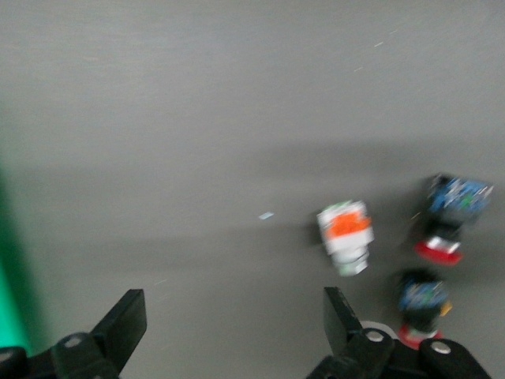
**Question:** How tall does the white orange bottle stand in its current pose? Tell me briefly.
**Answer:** In this pose, the height of the white orange bottle is 25mm.

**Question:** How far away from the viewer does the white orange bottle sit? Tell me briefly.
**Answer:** Along the camera's viewing axis, the white orange bottle is 280mm out.

